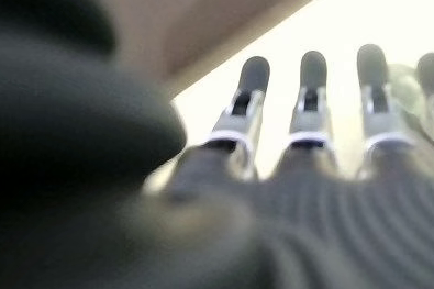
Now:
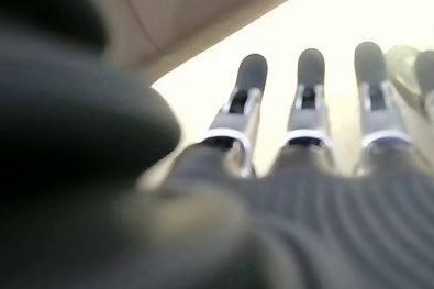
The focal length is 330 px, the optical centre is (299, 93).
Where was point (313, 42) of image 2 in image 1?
hidden
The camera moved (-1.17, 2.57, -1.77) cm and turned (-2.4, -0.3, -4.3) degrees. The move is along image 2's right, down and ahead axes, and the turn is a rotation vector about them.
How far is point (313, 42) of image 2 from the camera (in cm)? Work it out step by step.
Match in image 1: hidden, so can't triangulate
Depth by eye ≈ 51.4 cm
